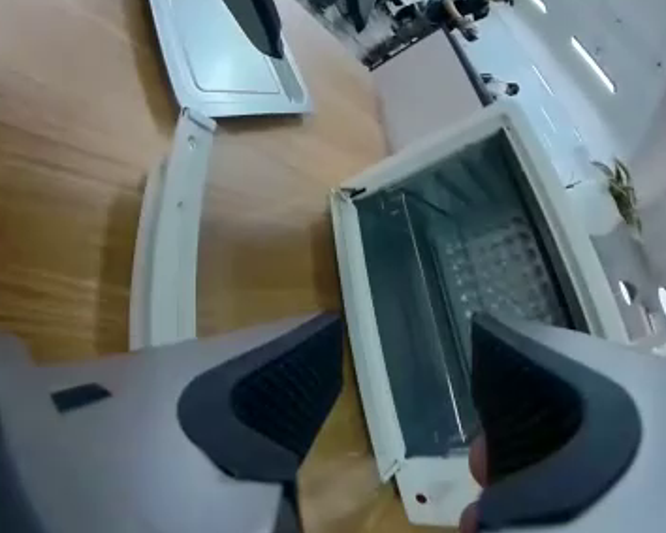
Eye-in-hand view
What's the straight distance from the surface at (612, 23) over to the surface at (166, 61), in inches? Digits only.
194.3
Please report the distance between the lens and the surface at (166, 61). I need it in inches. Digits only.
8.2
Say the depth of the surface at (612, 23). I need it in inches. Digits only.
64.2
